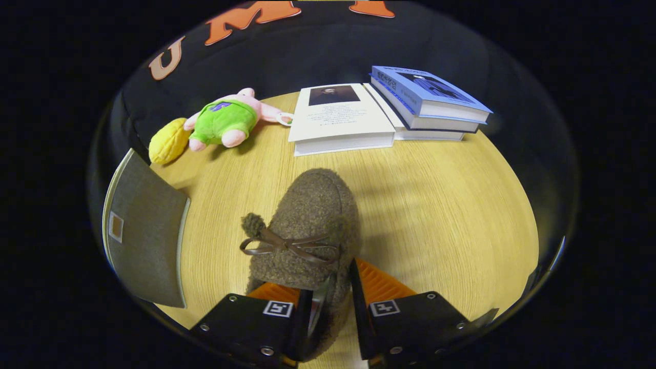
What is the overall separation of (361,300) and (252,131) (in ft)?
1.316

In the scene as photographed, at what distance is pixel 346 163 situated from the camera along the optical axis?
0.248m

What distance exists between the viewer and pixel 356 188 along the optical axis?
222 mm

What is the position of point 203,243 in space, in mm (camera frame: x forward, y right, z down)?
(195, -204, 94)

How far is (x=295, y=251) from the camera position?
105 mm

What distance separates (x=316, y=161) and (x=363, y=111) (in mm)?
138

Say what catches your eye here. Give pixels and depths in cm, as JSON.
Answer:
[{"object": "table", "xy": [441, 205], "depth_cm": 19.1}, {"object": "shoe", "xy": [307, 230], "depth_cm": 12.1}]

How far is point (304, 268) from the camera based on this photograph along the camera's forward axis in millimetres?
100

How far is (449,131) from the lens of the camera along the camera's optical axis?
0.237 m

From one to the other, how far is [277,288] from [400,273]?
134 mm

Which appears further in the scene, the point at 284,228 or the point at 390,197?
the point at 390,197

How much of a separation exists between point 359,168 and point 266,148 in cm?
18.2

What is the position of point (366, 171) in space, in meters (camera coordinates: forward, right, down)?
(0.235, 0.048, -0.033)

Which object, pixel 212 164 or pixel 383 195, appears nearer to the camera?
pixel 383 195

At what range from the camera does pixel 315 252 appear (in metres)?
0.111

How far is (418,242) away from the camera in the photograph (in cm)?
17.2

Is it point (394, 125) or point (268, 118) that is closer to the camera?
point (394, 125)

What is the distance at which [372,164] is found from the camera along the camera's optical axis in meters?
0.241
